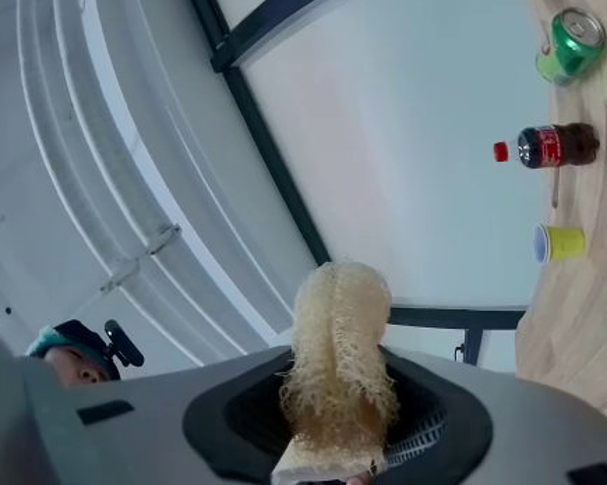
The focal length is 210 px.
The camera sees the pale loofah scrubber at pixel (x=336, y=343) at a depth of 8.6 cm.
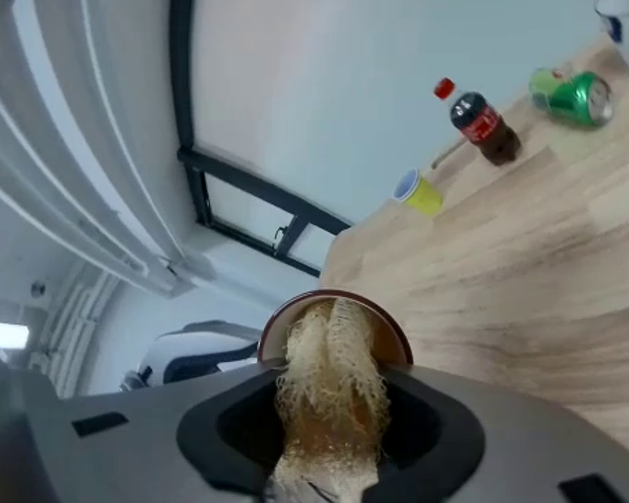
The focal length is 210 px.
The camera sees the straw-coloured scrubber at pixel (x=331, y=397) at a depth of 6.9 cm.
